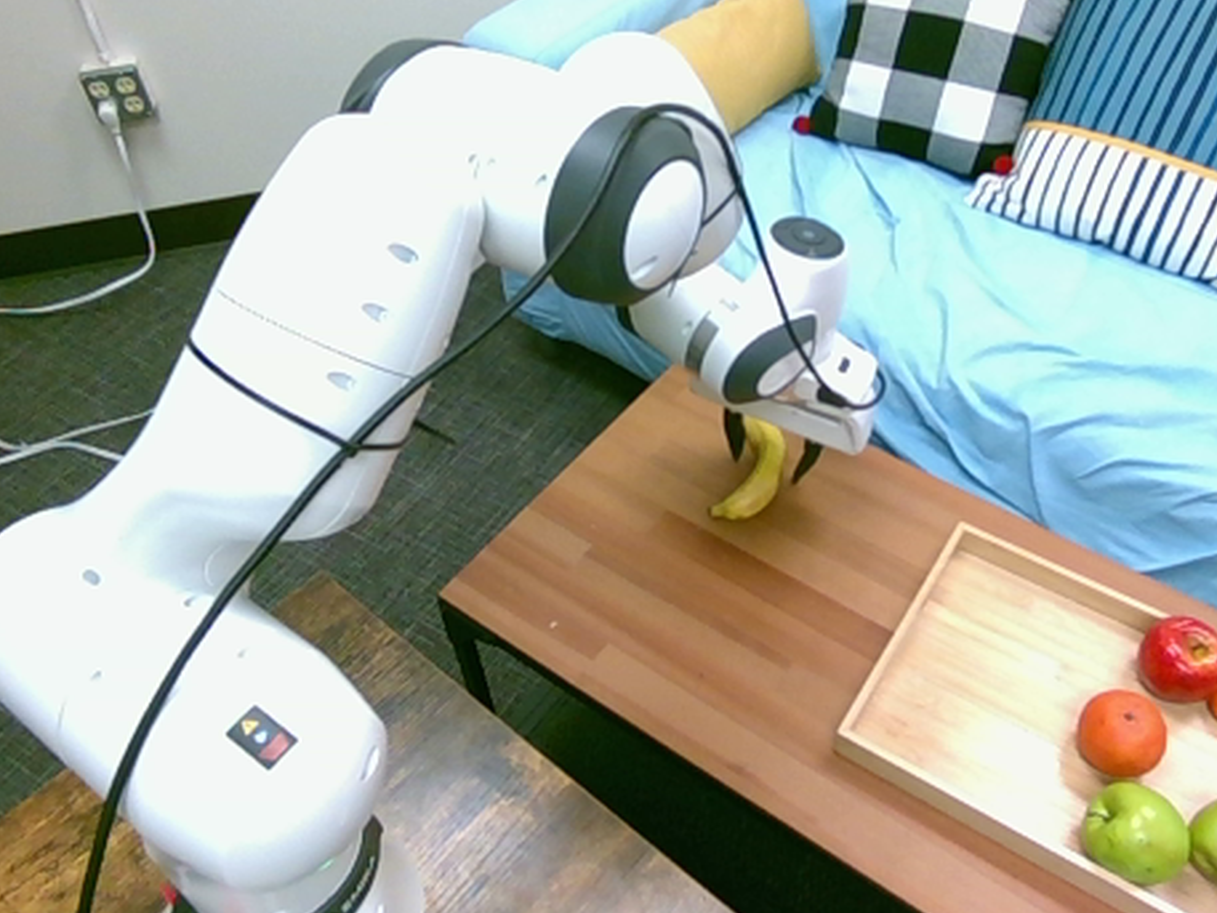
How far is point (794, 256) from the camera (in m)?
0.94
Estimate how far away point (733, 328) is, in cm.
93.4
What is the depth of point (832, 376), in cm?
105.0
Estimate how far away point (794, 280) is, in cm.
93.7
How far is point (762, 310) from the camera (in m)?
0.94
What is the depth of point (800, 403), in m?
1.11
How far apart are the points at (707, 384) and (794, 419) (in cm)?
19.7
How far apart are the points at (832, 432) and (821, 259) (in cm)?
24.0
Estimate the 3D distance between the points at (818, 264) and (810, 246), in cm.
2.2
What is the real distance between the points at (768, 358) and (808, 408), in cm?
19.6
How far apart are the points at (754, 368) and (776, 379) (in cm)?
2.3
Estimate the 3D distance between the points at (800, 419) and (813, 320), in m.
0.19
